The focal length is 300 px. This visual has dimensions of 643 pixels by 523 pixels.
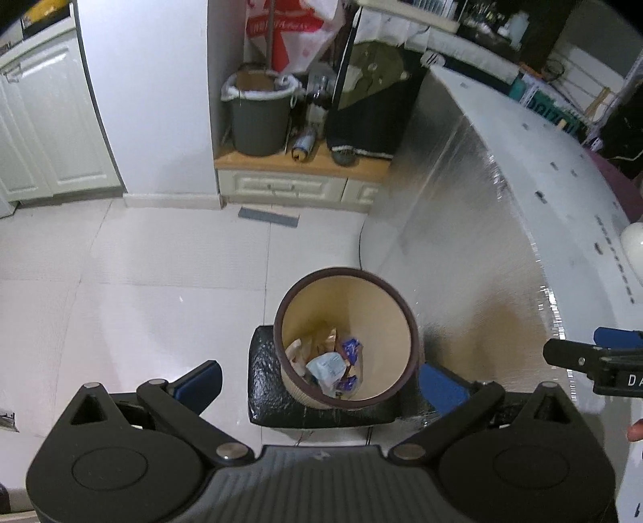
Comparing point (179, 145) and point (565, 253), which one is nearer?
point (565, 253)

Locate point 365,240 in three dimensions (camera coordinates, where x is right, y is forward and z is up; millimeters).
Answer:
(166, 1115, 201)

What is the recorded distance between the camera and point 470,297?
473mm

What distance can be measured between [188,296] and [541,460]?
1085 mm

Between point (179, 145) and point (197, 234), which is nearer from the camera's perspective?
point (179, 145)

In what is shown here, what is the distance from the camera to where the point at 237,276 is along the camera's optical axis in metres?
1.061

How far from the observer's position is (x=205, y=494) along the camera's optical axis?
4.5 centimetres

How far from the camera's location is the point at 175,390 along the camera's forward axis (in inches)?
3.83

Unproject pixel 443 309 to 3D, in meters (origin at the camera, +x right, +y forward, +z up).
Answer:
(0.241, 0.564, -0.030)

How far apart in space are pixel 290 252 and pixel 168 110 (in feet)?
2.282

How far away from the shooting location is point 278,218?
1198 millimetres

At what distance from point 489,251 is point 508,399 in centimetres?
41.2

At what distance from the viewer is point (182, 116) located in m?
0.775

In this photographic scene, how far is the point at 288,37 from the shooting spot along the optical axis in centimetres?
74.3

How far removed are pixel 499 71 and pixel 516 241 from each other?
0.812 meters

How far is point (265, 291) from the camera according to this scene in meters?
1.053

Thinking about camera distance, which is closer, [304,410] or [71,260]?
[304,410]
